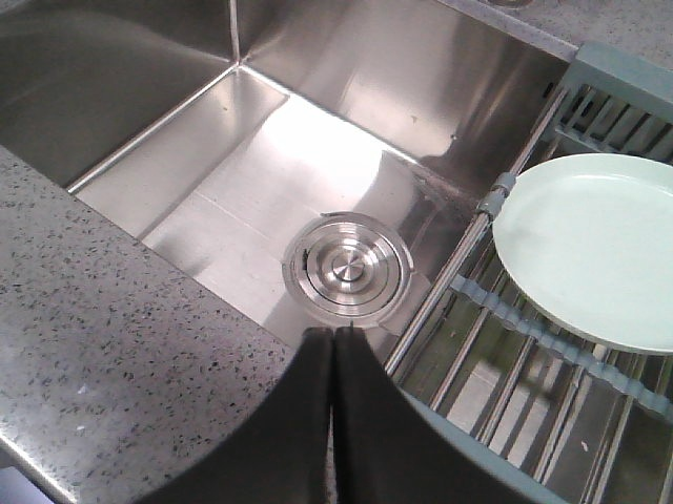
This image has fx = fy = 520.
1. Does the gap between the lens and the point at (147, 295) exceed 58 cm? Return a boolean.
false
2. What's the range from the camera to the point at (530, 339)? Use a full sentence.
The estimated depth of the point at (530, 339) from the camera is 37.5 cm.
3. Could you estimate how far the point at (570, 40) is from the camera? Use a full sentence.
The camera's distance to the point at (570, 40) comes out to 44.5 cm.
4. whats closer to the camera the point at (388, 479) or the point at (621, 364)
Use a full sentence.
From the camera's viewpoint, the closer of the point at (388, 479) and the point at (621, 364) is the point at (388, 479).
5. Tell me if the point at (429, 293) is nearer to the camera than 20 cm. Return a boolean.
false
6. what is distance of the point at (592, 457) to the camera
Use a full sentence.
Measured from the camera, the point at (592, 457) is 34.8 cm away.
7. Give an estimate of the distance between the point at (530, 339) and the point at (621, 364). Use a full sentence.
The real-world distance between the point at (530, 339) and the point at (621, 364) is approximately 6.7 cm.
8. how far apart the point at (147, 295) and the point at (388, 479)
Use a full sentence.
The real-world distance between the point at (147, 295) and the point at (388, 479) is approximately 24.0 cm.
